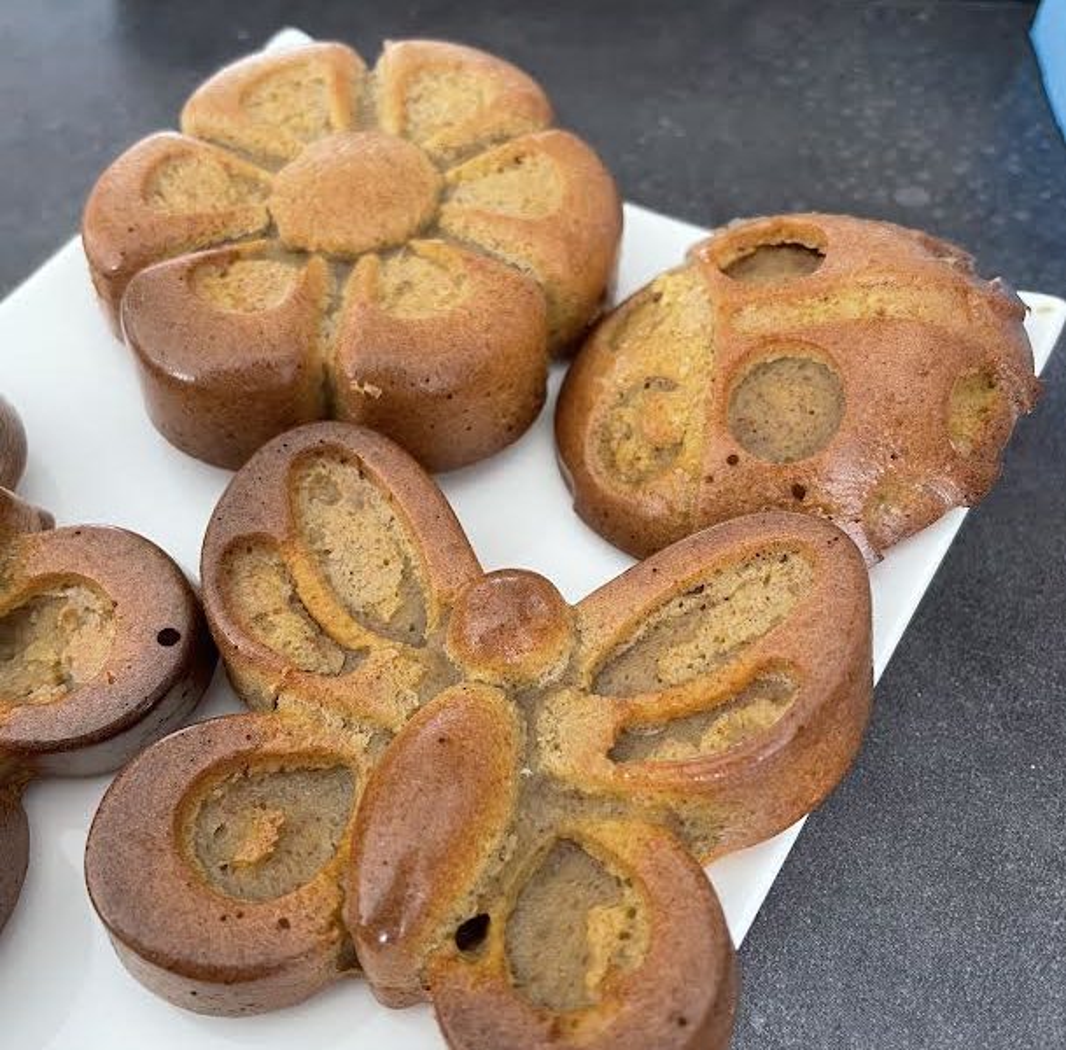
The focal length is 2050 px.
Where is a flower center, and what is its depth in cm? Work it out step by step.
Location: (354, 195)
Opposite edges: (270, 210), (440, 177)
Size in pixels = √((440 - 270)² + (210 - 177)²) = 173 px
True size ≈ 2.4 cm
Depth = focal length · true size / size in pixels = 2050 · 2.4 / 173 = 28.4 cm
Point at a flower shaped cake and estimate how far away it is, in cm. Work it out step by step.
Location: (356, 251)
Opposite edges: (93, 277), (618, 219)
Size in pixels = √((618 - 93)² + (277 - 219)²) = 528 px
True size ≈ 7.3 cm
Depth = focal length · true size / size in pixels = 2050 · 7.3 / 528 = 28.3 cm
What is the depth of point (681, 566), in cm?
25.5
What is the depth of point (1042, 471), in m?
0.313
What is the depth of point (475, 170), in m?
0.295
